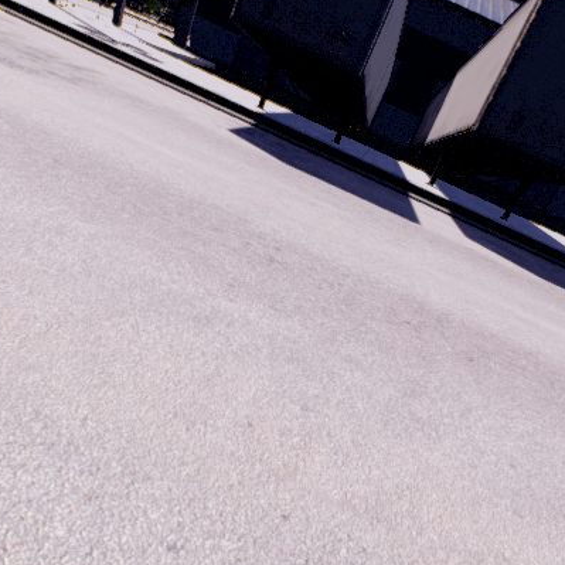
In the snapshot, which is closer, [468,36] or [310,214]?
[310,214]

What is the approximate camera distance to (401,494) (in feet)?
6.29

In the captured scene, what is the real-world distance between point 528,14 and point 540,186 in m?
17.2

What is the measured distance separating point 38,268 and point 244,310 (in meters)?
1.12

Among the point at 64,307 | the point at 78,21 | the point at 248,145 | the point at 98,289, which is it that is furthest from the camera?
the point at 78,21

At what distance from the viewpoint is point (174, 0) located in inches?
2636

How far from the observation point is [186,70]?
13590mm

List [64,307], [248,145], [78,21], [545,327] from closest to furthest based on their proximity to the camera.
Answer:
1. [64,307]
2. [545,327]
3. [248,145]
4. [78,21]

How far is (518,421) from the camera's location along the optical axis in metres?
2.86

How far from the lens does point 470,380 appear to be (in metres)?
3.14

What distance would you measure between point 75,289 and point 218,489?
4.33 ft

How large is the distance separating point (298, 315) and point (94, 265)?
127 centimetres

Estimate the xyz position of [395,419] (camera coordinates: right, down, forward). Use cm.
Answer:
(61, 74, 239)

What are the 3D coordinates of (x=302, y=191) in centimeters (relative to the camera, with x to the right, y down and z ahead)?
(30, -129, 645)

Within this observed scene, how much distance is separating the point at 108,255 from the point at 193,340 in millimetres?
875

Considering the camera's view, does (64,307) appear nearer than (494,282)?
Yes

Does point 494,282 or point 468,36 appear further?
point 468,36

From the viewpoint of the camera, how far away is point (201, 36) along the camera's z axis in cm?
2372

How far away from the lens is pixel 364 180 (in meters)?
9.91

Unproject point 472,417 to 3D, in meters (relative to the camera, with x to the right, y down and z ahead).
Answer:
(1.17, 0.83, 2.70)

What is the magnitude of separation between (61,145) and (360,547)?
4.14 metres

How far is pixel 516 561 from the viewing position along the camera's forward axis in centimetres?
181

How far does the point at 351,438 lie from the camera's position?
2.13 meters
